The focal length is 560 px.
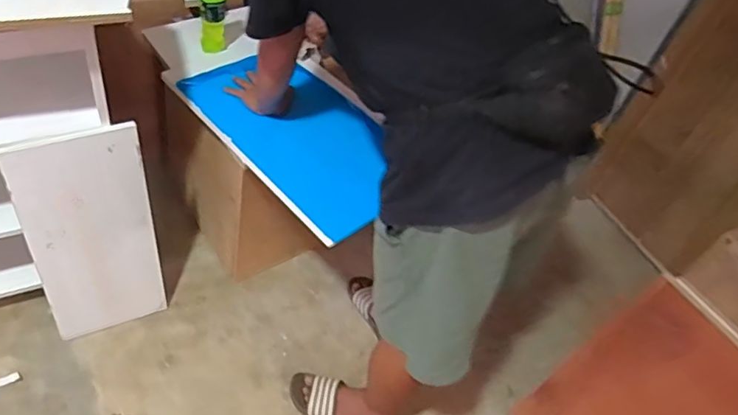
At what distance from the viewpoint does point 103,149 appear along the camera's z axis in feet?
3.839

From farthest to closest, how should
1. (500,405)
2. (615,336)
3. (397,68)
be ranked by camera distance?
(500,405) > (615,336) > (397,68)

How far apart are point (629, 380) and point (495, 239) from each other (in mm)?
632

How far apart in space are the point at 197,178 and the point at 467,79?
1029 millimetres

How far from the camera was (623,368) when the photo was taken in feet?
4.299

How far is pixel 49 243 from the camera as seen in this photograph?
1225 mm

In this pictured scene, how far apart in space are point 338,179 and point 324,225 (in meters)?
0.150

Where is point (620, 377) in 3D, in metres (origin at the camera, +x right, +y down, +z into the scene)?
(0.520, 0.357, 1.322)

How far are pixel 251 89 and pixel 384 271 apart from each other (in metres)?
0.575

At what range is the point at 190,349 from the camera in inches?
60.97

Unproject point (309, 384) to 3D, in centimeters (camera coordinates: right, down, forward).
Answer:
(-16.8, 46.8, 151.9)

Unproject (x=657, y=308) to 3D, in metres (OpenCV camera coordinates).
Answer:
(0.563, 0.197, 1.245)

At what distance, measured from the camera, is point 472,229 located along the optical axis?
87.7 centimetres

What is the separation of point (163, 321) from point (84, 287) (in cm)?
28.1

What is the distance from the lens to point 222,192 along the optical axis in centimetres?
149.3

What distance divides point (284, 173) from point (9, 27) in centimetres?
60.0

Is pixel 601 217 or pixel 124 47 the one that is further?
pixel 601 217

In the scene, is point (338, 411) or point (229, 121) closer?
point (229, 121)

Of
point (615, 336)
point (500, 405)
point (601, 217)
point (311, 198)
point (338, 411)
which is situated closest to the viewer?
point (311, 198)

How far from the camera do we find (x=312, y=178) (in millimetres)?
1227

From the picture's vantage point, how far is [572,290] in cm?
192.9

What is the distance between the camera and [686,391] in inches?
48.00

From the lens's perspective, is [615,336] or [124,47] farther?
[124,47]
